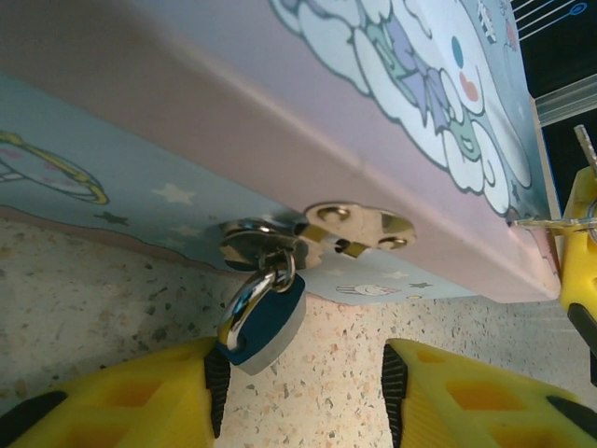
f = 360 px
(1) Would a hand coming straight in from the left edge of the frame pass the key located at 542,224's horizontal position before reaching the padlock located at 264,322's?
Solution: no
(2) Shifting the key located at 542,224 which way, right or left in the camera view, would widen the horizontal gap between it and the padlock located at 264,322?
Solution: right
